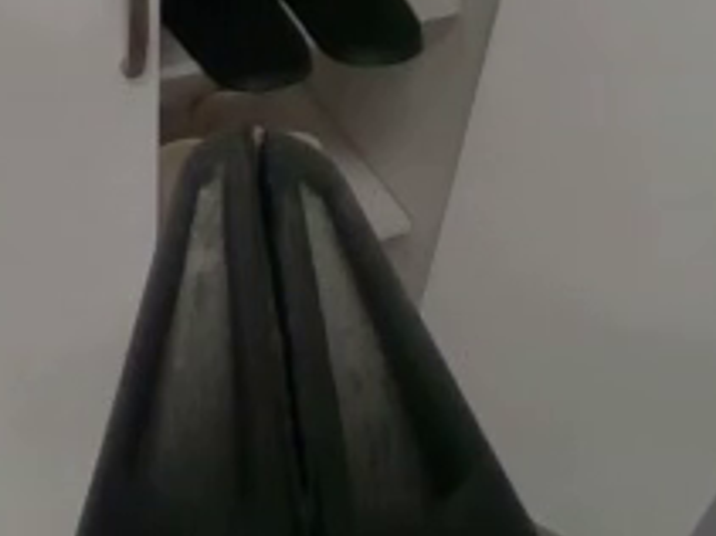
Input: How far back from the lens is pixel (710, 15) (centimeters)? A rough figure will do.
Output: The estimated depth of pixel (710, 15) from the camera is 70 centimeters.
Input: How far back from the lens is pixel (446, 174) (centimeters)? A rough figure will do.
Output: The estimated depth of pixel (446, 174) from the camera is 91 centimeters.
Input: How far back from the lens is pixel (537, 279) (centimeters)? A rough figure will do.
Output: The estimated depth of pixel (537, 279) from the camera is 89 centimeters.
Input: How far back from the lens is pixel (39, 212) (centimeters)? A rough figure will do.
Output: The estimated depth of pixel (39, 212) from the camera is 64 centimeters.
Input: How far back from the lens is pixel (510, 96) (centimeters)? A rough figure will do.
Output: The estimated depth of pixel (510, 96) from the camera is 81 centimeters.
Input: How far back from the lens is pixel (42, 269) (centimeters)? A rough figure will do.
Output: The estimated depth of pixel (42, 269) from the camera is 68 centimeters.
